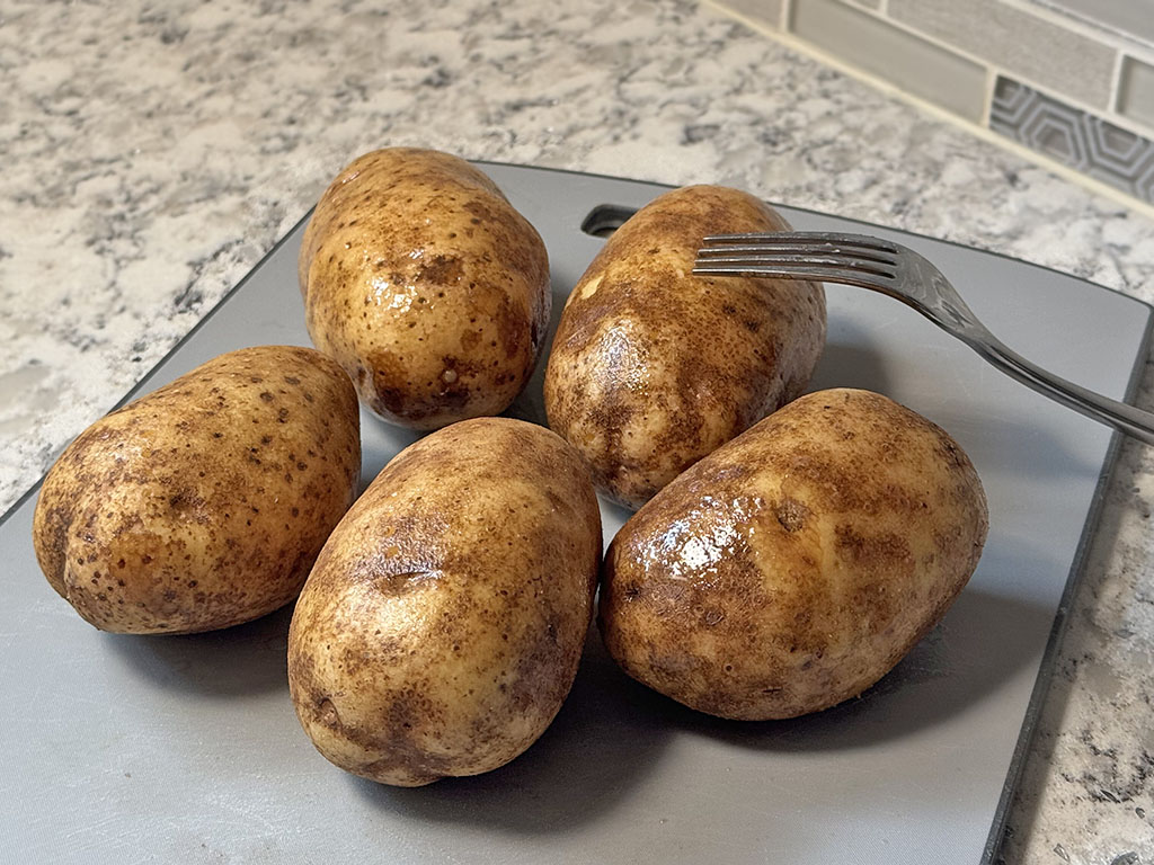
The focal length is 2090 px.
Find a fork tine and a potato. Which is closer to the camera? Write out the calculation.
Fork tine: at (797, 274), depth ≈ 57.9 cm
Potato: at (797, 560), depth ≈ 50.4 cm
Comparison: 50.4 < 57.9
Answer: potato
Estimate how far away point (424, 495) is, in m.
0.515
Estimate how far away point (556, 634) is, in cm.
50.7
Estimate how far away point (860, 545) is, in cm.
50.8
